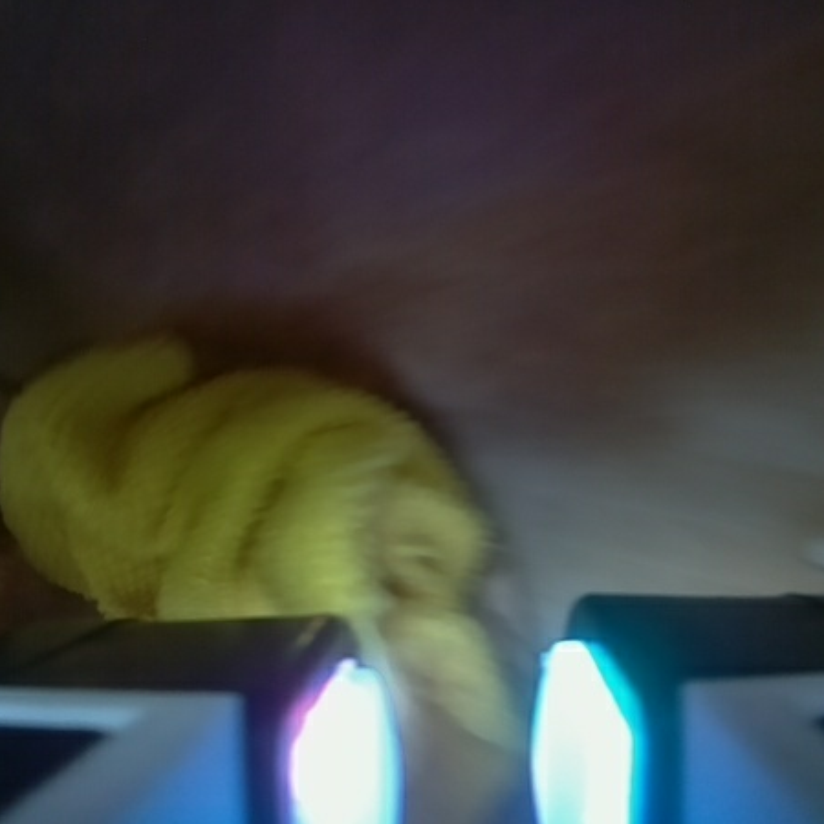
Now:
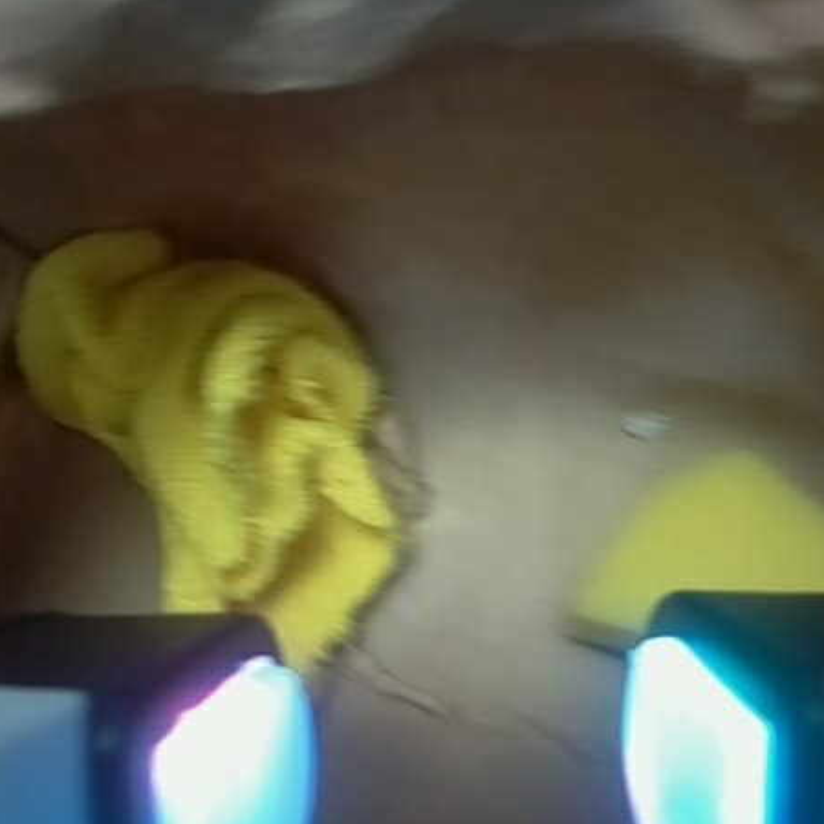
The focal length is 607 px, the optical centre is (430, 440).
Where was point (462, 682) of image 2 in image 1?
out of view
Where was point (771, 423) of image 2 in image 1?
out of view
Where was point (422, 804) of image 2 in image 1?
out of view
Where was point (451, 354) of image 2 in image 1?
[572, 472]
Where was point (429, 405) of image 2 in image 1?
[546, 542]
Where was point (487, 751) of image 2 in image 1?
out of view
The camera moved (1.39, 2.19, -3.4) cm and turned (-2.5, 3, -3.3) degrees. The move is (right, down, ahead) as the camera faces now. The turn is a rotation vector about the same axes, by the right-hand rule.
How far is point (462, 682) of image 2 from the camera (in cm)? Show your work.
Same point in image 1: out of view, so can't triangulate
Depth ≈ 12.5 cm
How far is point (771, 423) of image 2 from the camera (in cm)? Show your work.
Same point in image 1: out of view, so can't triangulate
Depth ≈ 13.0 cm
